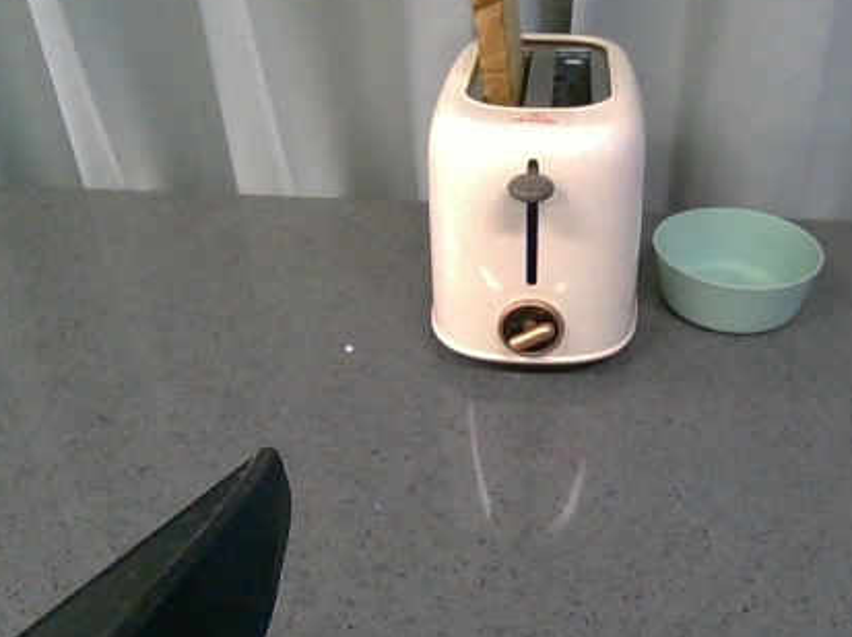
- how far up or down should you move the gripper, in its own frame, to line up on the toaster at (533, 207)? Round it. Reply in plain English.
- The up/down move of the end effector in its own frame that lines it up with the toaster at (533, 207) is 11 cm down.
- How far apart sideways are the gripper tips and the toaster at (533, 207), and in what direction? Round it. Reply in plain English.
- The side-to-side move that centers the gripper on the toaster at (533, 207) is 1 cm to the left.
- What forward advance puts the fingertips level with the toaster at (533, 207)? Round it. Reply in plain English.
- Only counting the approach direction, the toaster at (533, 207) is forward of the fingertip plane by 34 cm.
